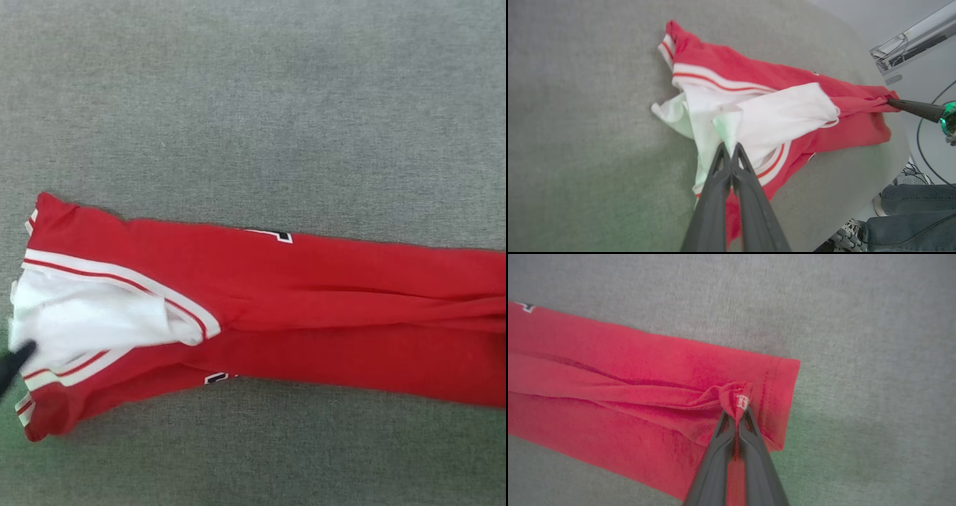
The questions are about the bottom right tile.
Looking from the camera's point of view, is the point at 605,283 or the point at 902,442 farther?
the point at 605,283

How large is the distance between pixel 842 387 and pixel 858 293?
81 mm

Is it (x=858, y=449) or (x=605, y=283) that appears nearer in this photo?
(x=858, y=449)

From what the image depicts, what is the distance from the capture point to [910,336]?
13.2 centimetres

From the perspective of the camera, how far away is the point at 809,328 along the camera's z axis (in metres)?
0.136

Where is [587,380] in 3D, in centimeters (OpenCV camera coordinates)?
(-11.6, 0.1, 13.8)

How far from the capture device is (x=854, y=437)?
123 mm

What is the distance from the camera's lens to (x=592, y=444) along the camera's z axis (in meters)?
0.138

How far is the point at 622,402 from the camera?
5.20 inches

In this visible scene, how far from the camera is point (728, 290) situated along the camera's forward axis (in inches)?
5.74

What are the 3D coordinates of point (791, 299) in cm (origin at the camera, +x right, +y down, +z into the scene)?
(5.0, -6.6, 14.1)

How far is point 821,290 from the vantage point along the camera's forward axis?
142 mm

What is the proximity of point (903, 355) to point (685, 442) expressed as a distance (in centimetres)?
18.1

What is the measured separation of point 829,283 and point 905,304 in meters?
0.066

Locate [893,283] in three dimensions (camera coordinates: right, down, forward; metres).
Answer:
(0.139, -0.083, 0.142)

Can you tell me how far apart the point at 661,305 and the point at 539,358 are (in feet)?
0.397

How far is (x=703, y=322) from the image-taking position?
14.2cm

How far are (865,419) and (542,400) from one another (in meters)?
0.266

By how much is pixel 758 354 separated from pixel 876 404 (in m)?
0.095

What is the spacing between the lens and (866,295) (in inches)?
5.49
